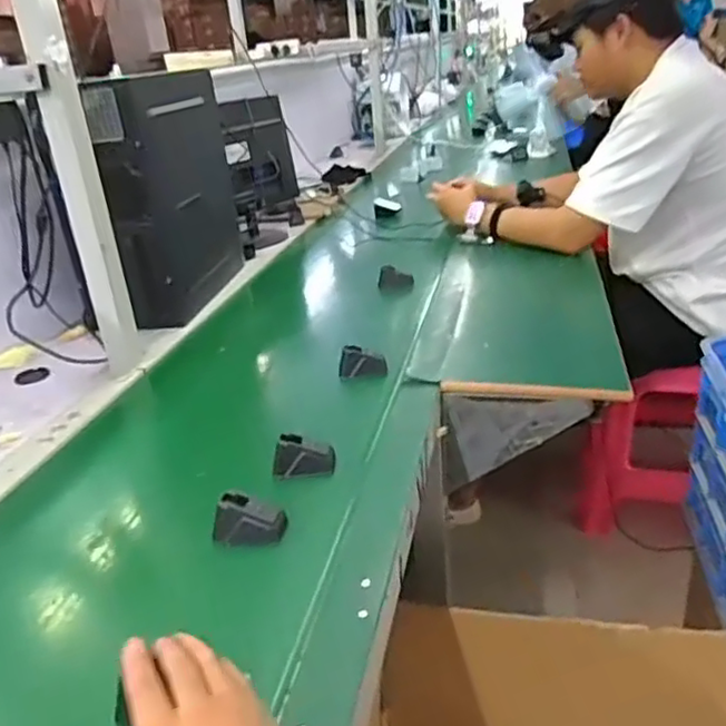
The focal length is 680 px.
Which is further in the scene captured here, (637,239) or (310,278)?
(310,278)

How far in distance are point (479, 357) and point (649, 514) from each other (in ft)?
1.682

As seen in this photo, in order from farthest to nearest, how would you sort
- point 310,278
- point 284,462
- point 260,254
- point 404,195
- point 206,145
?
point 404,195 → point 310,278 → point 260,254 → point 206,145 → point 284,462

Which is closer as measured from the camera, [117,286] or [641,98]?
[117,286]

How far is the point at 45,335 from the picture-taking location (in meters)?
1.107

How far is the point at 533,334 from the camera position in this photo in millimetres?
1536

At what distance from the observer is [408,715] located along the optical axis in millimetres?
838

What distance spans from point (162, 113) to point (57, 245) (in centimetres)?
27.6

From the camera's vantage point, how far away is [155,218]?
3.645 feet

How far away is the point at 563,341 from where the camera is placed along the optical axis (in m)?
1.510

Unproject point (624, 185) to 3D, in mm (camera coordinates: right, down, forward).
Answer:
(510, -347, 1336)

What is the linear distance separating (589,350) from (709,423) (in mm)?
501

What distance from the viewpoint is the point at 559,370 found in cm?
154.0

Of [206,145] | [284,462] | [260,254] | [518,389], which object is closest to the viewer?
[284,462]

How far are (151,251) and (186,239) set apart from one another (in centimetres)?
9.1

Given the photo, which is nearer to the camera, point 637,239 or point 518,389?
point 518,389

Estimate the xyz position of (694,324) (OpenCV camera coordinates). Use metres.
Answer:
(0.693, -0.080, 1.430)

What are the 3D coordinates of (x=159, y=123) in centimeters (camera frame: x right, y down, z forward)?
(-32.6, -38.5, 109.6)

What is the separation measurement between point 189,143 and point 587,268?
818 millimetres

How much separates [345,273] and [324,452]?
1.044 meters

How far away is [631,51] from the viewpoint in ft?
4.469

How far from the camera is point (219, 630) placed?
105.9cm

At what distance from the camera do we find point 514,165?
240.2 centimetres
